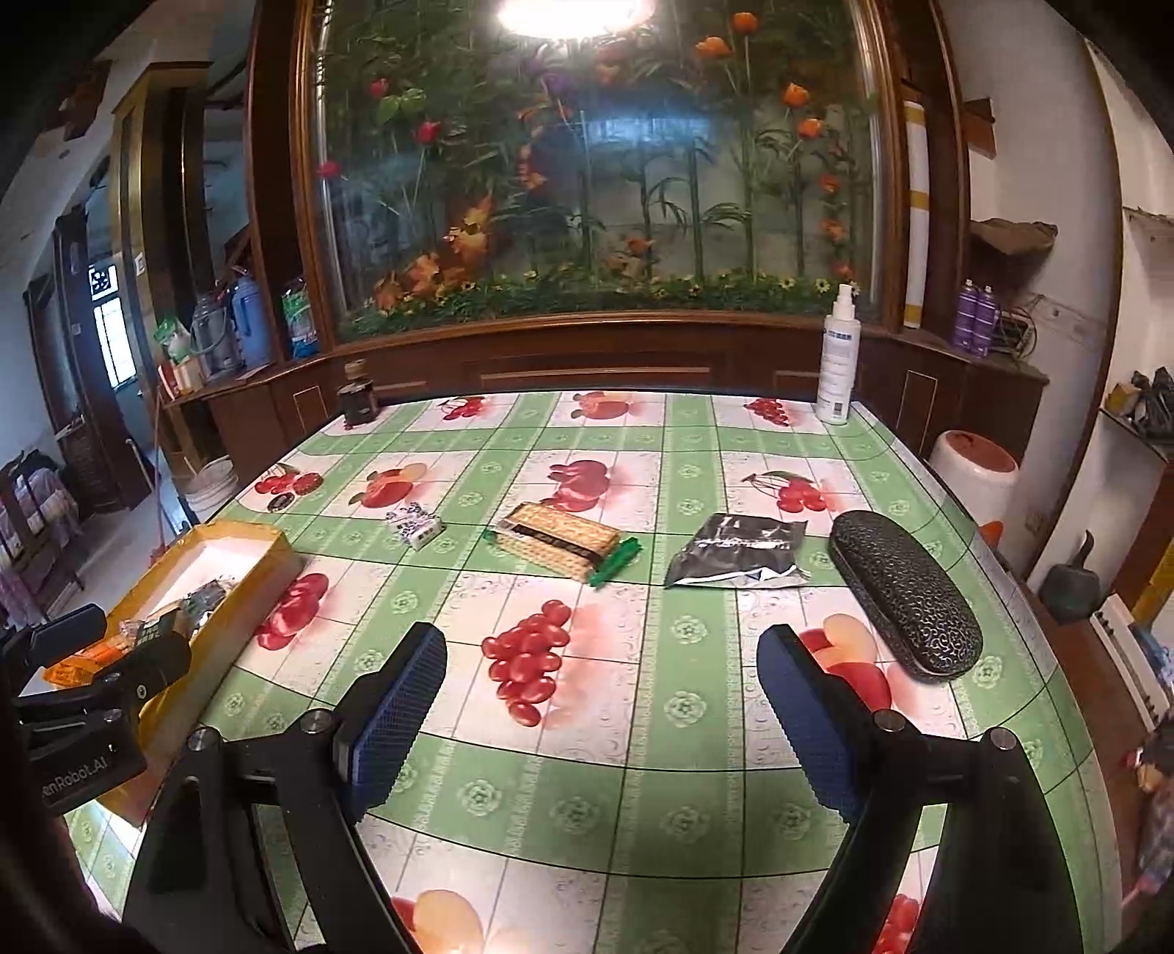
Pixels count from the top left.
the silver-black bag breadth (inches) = 3.2
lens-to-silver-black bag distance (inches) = 11.4
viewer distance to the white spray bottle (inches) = 18.1
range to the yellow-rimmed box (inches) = 13.1
